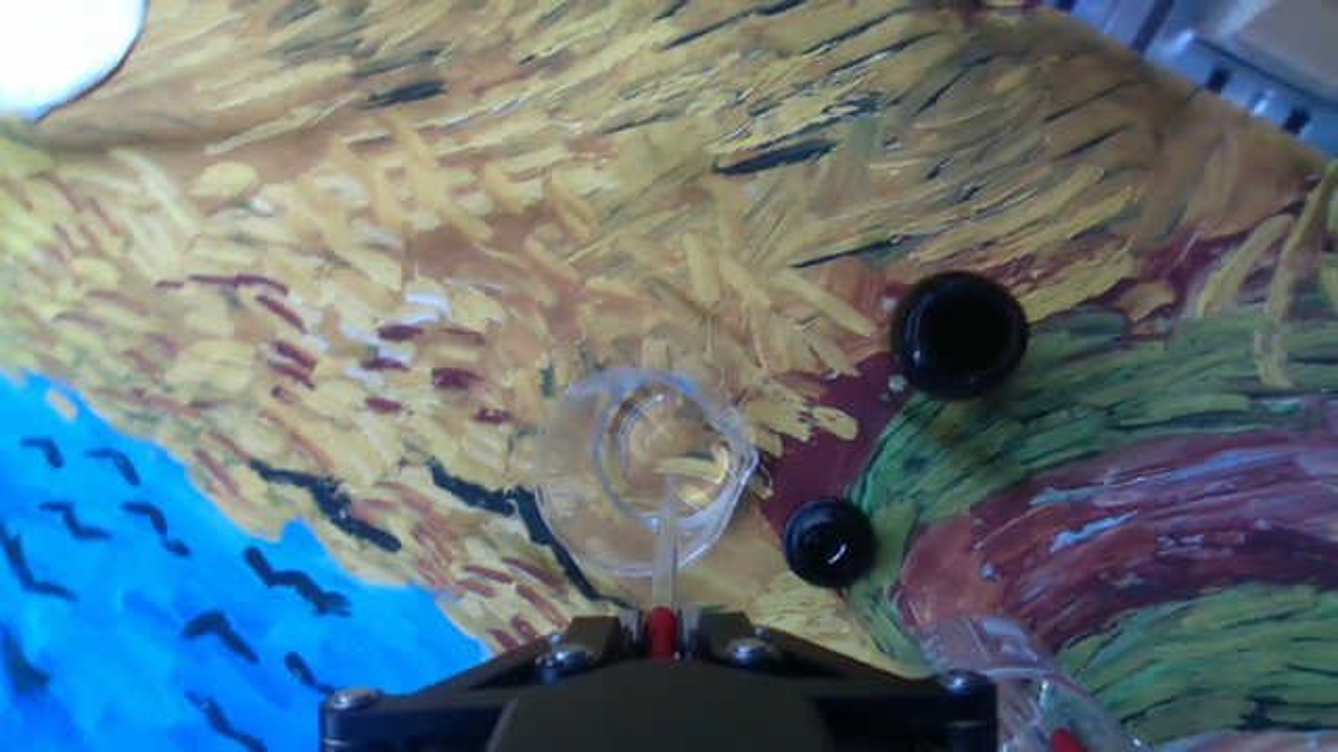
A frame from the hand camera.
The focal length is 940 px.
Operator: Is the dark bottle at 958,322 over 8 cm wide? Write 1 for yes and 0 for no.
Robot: 0
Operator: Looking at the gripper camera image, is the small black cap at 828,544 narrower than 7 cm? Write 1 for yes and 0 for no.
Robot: 1
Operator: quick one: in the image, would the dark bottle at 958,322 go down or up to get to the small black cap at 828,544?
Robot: down
